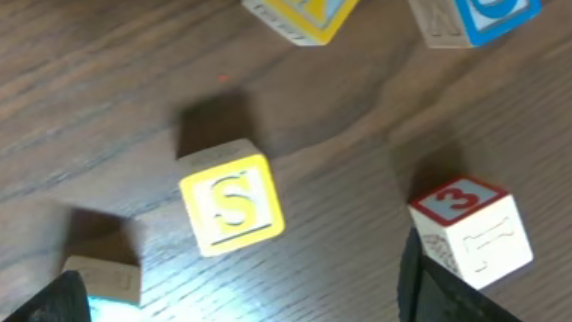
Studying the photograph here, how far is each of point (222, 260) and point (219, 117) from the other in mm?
59

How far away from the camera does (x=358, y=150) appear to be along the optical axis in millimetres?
207

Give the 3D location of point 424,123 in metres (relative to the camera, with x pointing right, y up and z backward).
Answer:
(0.058, 0.016, -0.212)

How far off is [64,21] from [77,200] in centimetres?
6.7

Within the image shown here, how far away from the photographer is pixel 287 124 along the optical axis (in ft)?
0.65

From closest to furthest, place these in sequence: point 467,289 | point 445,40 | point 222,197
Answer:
1. point 467,289
2. point 222,197
3. point 445,40

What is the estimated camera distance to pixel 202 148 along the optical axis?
190 mm

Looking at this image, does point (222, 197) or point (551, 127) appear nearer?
point (222, 197)

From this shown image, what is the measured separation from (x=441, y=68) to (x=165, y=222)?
13.0 centimetres

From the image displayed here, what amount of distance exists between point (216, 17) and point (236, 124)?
42mm

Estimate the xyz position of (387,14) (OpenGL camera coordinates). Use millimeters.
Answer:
(40, 59, -198)

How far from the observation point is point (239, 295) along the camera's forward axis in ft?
0.68

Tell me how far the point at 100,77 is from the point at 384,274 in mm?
145

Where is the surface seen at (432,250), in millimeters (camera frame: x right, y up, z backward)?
(61, -37, -216)

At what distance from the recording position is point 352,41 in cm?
19.6

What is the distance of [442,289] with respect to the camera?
0.08 metres

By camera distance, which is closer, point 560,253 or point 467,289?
point 467,289

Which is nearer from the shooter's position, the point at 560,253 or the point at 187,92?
the point at 187,92

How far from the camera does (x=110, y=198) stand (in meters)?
0.18

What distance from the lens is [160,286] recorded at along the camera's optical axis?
19.7cm

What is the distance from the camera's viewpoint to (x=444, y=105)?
21.3 centimetres

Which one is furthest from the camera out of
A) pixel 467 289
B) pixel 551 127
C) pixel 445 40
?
pixel 551 127

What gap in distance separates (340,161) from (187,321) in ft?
0.30
